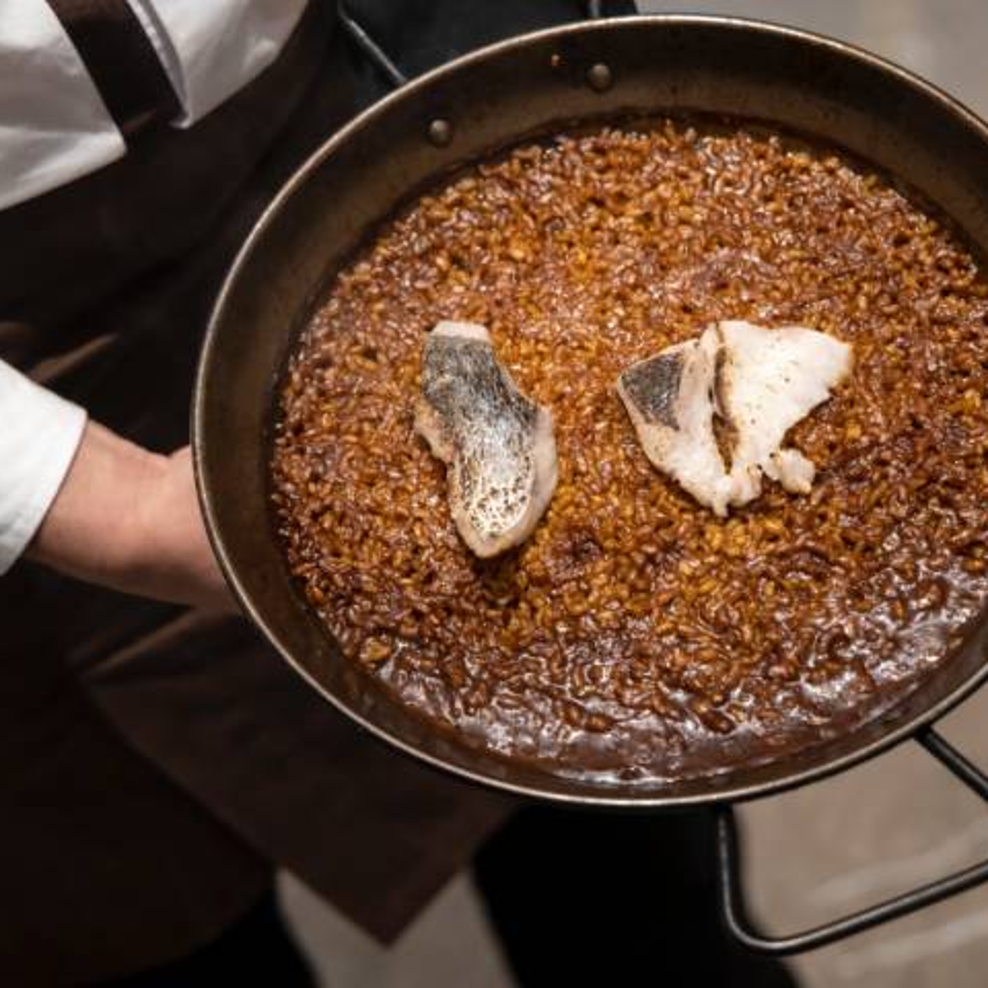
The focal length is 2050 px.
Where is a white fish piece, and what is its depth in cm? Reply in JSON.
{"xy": [484, 439], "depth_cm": 78.7}
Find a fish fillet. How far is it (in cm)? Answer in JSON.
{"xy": [735, 398], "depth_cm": 78.9}
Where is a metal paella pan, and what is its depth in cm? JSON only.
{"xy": [614, 91], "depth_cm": 85.2}
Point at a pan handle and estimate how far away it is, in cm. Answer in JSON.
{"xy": [894, 904], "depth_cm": 77.4}
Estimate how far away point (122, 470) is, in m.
0.864
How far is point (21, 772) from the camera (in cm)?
105.7
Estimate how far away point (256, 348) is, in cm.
83.5
